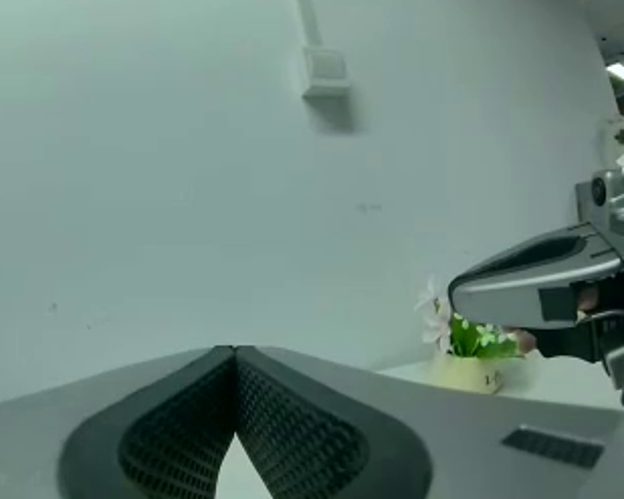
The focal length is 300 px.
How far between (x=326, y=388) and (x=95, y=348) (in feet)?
1.621

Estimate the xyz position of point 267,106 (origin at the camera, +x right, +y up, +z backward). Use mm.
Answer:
(-71, 257, -505)

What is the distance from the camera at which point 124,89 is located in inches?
15.67

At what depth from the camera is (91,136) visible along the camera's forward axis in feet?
1.259

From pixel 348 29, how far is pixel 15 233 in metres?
0.765

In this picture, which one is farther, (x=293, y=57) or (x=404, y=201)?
(x=404, y=201)

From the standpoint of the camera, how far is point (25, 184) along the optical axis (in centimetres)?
34.3

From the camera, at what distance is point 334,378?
0.304 ft

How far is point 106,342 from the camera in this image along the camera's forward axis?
41.9 cm

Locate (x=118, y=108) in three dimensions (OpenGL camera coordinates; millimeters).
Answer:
(-313, 233, -397)

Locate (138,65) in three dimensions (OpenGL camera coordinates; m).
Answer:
(-0.287, 0.317, -0.403)

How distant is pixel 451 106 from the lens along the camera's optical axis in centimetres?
69.0

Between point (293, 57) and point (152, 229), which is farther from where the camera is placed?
point (293, 57)

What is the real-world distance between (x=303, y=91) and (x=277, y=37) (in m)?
0.130

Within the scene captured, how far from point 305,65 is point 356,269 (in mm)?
385

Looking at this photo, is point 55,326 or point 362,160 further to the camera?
point 362,160

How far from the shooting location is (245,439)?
10.8 cm

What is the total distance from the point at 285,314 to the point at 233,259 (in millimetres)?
135

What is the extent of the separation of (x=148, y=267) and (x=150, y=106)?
27.6 cm

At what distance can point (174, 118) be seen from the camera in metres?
0.439

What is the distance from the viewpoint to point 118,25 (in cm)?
37.8
